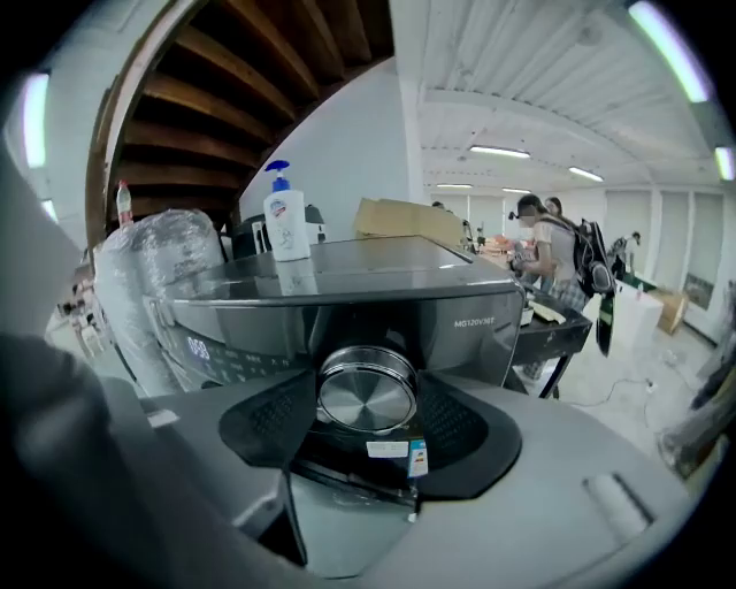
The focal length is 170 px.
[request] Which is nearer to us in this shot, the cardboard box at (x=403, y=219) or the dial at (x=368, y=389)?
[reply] For the cardboard box at (x=403, y=219) versus the dial at (x=368, y=389), closer to the camera is the dial.
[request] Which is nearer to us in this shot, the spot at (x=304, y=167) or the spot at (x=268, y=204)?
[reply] For the spot at (x=304, y=167) versus the spot at (x=268, y=204), closer to the camera is the spot at (x=268, y=204).
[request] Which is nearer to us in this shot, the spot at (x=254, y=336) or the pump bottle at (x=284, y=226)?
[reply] For the spot at (x=254, y=336) versus the pump bottle at (x=284, y=226), closer to the camera is the spot at (x=254, y=336).
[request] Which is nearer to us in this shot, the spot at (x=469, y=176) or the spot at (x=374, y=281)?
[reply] For the spot at (x=469, y=176) versus the spot at (x=374, y=281), closer to the camera is the spot at (x=374, y=281).
